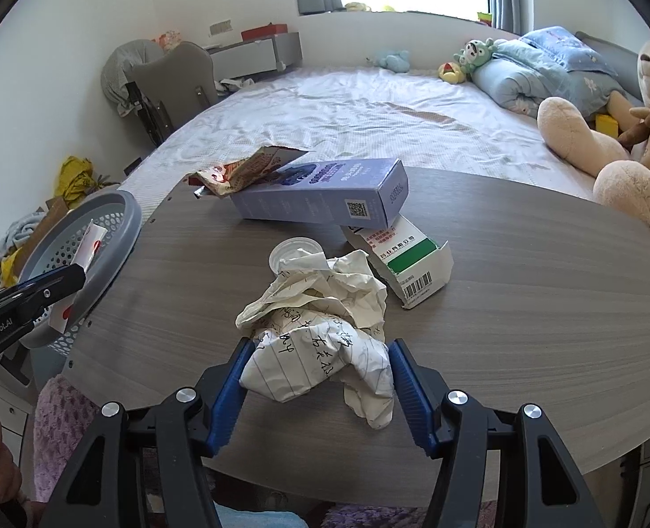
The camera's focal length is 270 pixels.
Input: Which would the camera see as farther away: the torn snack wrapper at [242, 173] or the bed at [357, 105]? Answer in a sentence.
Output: Of the two, the torn snack wrapper at [242, 173] and the bed at [357, 105], the farther is the bed.
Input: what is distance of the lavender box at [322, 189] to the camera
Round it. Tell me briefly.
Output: The lavender box at [322, 189] sits 17 cm from the camera.
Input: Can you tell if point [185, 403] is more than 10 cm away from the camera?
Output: No
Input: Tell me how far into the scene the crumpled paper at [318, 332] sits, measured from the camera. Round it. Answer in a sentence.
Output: From where the picture was taken, the crumpled paper at [318, 332] is about 10 cm away.
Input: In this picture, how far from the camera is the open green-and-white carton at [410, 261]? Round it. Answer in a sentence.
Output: The z-distance from the camera to the open green-and-white carton at [410, 261] is 16 cm.
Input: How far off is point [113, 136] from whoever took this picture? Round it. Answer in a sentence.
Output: From the viewpoint of this photo, point [113, 136] is 114 cm away.
